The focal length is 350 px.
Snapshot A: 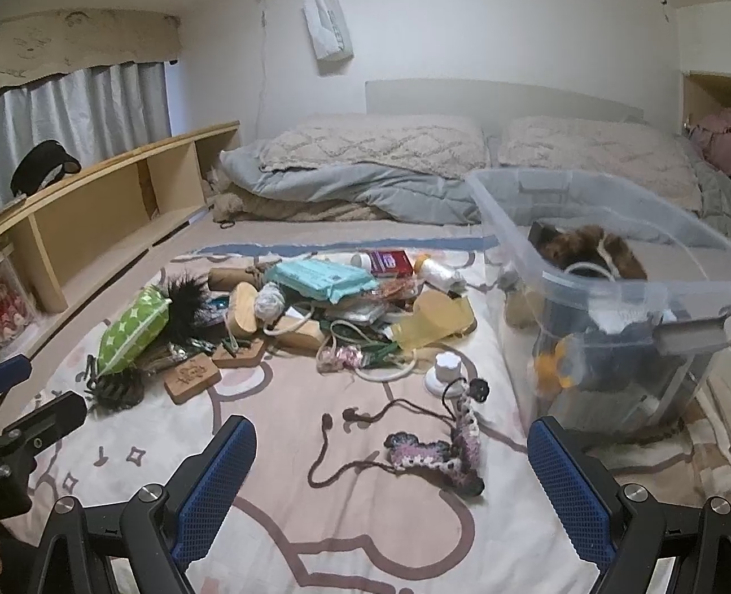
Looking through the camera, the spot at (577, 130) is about 33.6 inches away.
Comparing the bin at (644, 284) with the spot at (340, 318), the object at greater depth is the spot at (340, 318).
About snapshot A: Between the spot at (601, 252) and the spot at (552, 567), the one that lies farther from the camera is the spot at (601, 252).
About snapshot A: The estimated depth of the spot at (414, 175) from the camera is 35.1 inches.
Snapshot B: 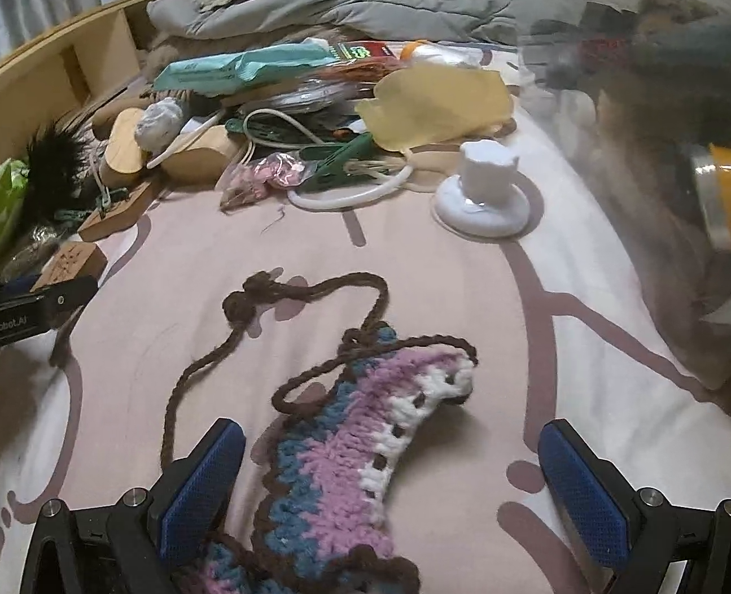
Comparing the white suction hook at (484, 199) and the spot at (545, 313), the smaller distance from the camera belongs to the spot at (545, 313).
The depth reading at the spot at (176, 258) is 7.2 inches.
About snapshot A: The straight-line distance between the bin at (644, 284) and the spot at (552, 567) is 8.6 inches.
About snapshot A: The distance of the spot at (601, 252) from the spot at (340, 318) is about 13.6 inches.
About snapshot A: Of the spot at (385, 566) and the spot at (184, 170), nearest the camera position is the spot at (385, 566).
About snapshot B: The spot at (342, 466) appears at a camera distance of 3.5 inches.
